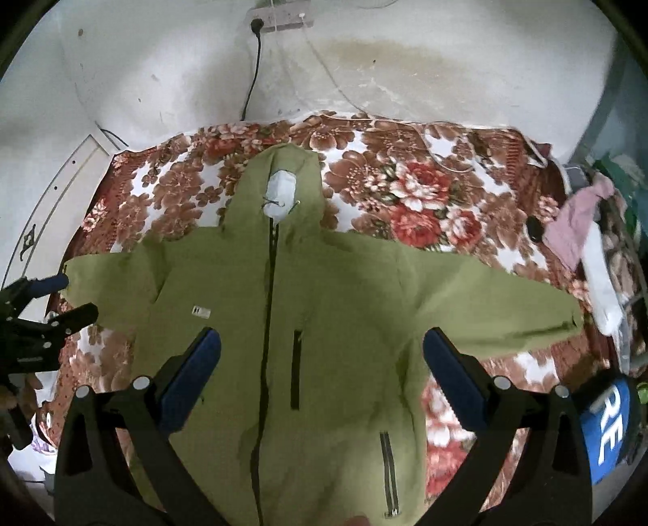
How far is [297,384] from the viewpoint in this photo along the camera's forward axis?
0.422 m

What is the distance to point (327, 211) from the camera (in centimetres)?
63.2

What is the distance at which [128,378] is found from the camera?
0.416 meters

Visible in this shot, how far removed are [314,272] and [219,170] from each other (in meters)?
0.473

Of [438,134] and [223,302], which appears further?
[438,134]

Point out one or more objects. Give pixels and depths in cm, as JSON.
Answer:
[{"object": "white wall", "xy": [365, 73], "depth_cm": 59.1}, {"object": "bedspread", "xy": [425, 178], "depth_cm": 65.7}]

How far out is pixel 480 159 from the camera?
66.3 centimetres

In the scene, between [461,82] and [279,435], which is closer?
[279,435]

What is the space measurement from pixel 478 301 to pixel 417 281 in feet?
0.550

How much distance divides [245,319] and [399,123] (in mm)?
720

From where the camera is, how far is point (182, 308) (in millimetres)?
498

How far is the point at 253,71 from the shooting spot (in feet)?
1.948

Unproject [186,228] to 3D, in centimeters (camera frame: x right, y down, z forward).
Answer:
(-39.1, -9.6, 62.3)

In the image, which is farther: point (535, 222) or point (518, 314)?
point (535, 222)

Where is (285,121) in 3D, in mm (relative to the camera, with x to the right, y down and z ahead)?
(-134, -485, 752)

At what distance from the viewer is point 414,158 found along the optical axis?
67.4 cm

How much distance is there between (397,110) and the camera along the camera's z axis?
0.690 metres

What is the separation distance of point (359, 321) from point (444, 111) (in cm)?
73.0
